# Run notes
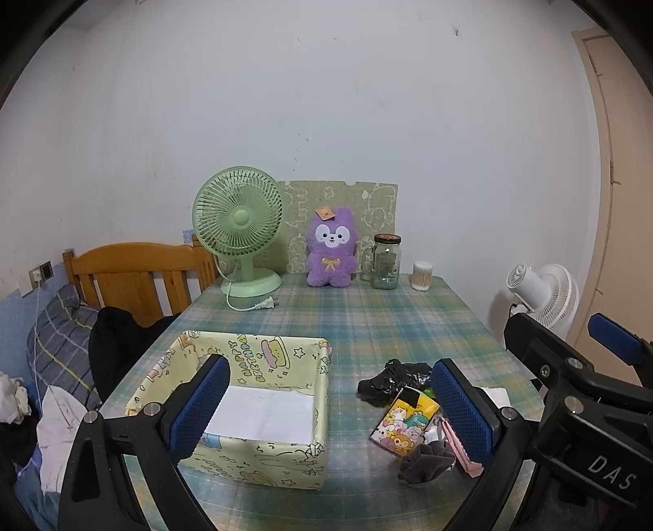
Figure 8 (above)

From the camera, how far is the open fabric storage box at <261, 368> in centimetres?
approximately 30.4 cm
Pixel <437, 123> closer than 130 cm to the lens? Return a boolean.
true
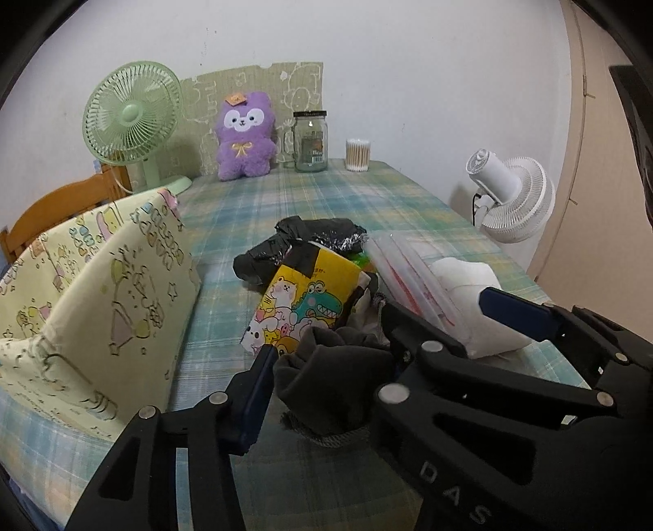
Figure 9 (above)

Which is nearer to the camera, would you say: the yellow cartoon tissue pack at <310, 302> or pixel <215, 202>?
the yellow cartoon tissue pack at <310, 302>
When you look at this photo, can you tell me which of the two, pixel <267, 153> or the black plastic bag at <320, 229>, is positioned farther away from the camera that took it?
pixel <267, 153>
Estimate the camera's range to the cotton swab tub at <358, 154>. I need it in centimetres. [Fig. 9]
approximately 49.4 cm
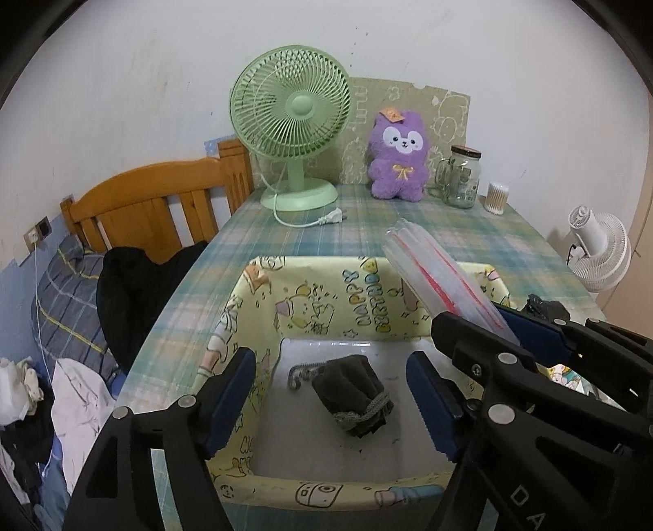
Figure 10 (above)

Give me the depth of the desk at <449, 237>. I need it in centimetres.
approximately 39.8 cm
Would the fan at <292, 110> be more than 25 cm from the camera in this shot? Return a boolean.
true
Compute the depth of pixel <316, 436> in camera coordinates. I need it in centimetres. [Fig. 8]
approximately 17.1 cm
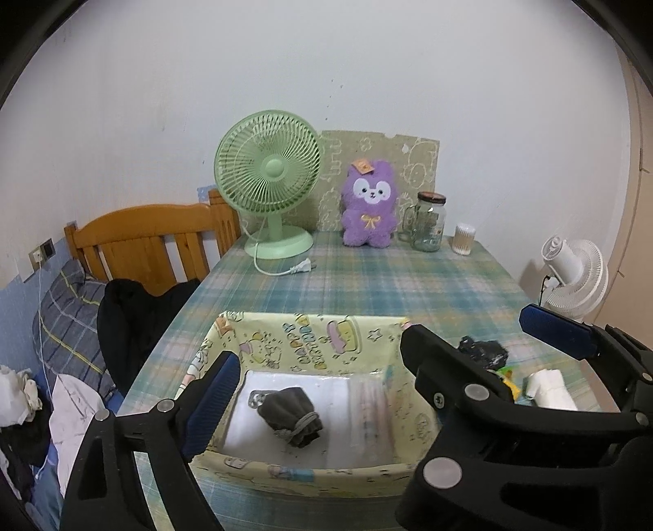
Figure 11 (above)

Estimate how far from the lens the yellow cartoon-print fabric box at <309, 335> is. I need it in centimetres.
approximately 24.9 cm
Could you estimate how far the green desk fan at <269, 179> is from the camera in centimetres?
approximately 42.0 cm
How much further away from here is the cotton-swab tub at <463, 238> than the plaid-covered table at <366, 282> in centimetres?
approximately 9.1 cm
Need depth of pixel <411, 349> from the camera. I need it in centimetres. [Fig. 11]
approximately 9.1 cm
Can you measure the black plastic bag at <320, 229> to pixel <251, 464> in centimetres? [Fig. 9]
approximately 16.3 cm
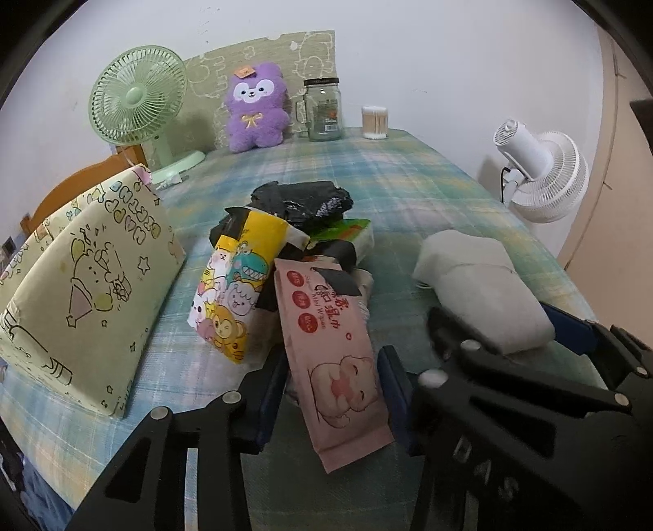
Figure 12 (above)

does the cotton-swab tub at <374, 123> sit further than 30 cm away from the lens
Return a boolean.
true
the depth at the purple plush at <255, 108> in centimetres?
approximately 40.6 cm
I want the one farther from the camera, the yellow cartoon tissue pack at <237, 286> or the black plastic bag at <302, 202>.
the black plastic bag
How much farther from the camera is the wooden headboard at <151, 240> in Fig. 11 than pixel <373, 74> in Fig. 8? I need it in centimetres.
16.0 cm
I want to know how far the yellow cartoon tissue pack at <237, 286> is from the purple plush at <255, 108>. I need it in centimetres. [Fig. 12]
approximately 48.2 cm
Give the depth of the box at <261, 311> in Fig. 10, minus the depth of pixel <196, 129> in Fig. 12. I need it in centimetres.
-30.8 cm
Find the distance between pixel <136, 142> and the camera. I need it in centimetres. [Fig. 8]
approximately 57.9 cm
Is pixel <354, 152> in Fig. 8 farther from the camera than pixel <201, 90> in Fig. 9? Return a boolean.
true
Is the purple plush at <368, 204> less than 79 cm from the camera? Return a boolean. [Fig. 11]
true
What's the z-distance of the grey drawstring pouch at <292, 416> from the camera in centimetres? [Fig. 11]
approximately 20.3 cm
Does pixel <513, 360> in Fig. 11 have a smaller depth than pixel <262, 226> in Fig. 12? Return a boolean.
false
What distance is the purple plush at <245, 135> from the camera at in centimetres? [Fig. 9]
approximately 44.1 cm
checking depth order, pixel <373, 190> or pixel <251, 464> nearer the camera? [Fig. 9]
pixel <251, 464>
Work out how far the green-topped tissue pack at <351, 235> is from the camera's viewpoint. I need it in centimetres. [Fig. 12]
approximately 15.4 cm
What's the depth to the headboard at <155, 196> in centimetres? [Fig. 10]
approximately 59.6 cm
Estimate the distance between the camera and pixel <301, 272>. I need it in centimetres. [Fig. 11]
approximately 50.6 cm
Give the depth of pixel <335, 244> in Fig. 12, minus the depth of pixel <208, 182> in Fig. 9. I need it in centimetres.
-34.1 cm
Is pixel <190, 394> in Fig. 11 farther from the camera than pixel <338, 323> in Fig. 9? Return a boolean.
false
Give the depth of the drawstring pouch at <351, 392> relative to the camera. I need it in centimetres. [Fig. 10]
approximately 15.0 cm
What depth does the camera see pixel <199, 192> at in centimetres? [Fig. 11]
approximately 63.2 cm
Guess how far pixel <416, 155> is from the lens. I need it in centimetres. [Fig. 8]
approximately 63.3 cm
